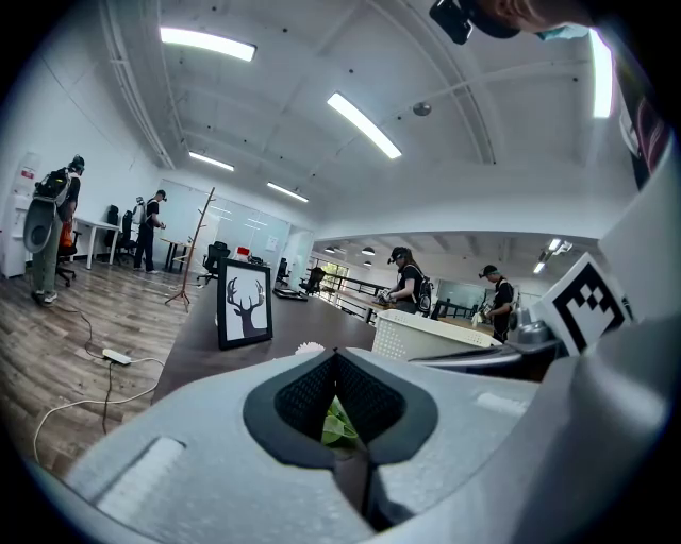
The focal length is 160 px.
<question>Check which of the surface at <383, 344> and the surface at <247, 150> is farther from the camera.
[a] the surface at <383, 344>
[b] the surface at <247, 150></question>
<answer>[b] the surface at <247, 150></answer>
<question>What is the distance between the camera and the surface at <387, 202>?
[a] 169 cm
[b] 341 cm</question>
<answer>[b] 341 cm</answer>
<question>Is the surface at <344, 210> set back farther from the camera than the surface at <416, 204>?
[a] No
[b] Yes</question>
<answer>[b] Yes</answer>
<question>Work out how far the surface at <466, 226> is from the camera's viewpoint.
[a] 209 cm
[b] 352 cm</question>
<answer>[a] 209 cm</answer>
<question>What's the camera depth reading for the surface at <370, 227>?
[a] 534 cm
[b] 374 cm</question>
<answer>[b] 374 cm</answer>
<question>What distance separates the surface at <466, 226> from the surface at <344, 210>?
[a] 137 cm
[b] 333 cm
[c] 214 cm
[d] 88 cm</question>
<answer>[b] 333 cm</answer>
